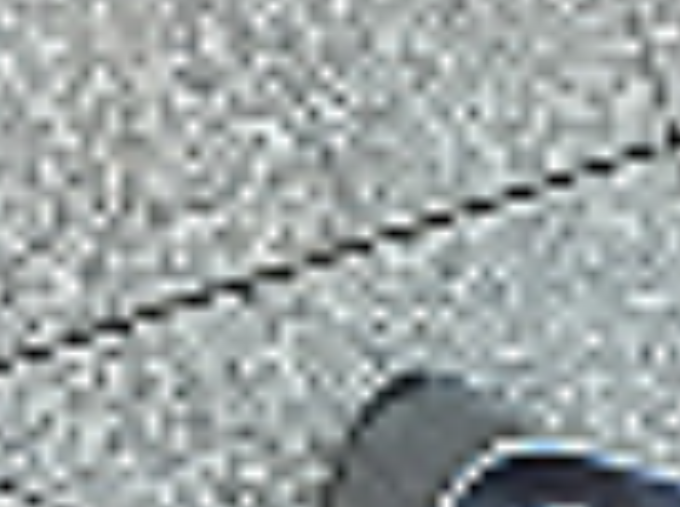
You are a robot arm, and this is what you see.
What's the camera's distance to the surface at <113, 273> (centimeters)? 77.4 cm
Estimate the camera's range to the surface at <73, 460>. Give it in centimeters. 75.5 cm
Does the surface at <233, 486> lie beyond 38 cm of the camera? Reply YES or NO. YES
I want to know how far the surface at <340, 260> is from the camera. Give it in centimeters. 79.6 cm
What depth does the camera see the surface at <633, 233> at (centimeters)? 83.1 cm
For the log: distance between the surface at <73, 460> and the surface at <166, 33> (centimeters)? 27.9 cm
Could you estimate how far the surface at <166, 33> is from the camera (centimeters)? 80.1 cm
